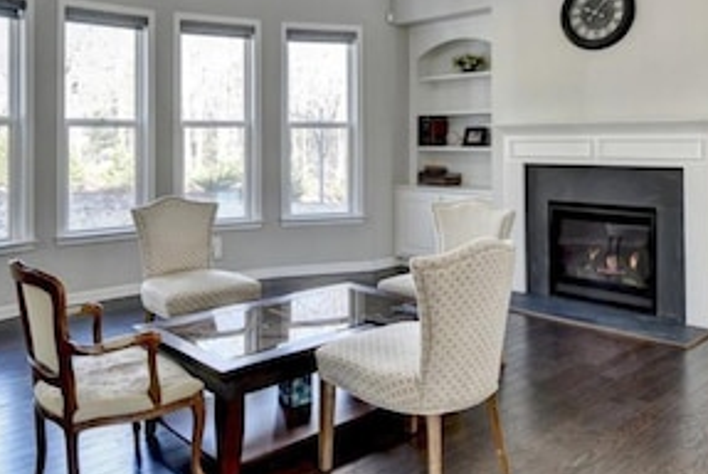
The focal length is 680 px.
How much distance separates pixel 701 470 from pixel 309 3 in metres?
4.81

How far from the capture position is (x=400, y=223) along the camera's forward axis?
6922 millimetres

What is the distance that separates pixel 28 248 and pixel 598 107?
4414 millimetres

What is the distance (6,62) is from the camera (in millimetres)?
4718

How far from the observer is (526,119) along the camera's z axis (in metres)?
5.65

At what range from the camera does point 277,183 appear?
20.6 ft

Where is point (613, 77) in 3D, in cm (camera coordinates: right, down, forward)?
(195, -123, 511)

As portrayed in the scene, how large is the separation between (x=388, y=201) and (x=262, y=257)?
141 cm

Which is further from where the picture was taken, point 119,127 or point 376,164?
point 376,164

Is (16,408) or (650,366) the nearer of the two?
(16,408)

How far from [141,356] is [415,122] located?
4.53 m

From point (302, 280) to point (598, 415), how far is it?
3.23 m

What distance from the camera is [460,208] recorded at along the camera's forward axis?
438cm

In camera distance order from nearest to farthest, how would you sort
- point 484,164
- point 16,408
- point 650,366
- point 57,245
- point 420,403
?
point 420,403
point 16,408
point 650,366
point 57,245
point 484,164

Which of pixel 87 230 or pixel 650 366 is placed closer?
pixel 650 366

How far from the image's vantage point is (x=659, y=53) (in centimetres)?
485

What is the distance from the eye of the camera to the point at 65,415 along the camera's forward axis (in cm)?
244

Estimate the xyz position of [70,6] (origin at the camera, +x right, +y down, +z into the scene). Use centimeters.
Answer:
(-218, -177, 488)

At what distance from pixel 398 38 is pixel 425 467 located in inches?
185

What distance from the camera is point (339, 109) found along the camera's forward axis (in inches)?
258

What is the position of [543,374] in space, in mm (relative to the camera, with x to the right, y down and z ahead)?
(1058, 730, 4068)

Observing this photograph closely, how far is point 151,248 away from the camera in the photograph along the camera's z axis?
4.41 metres

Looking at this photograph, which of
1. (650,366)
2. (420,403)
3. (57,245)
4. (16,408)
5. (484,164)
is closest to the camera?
(420,403)
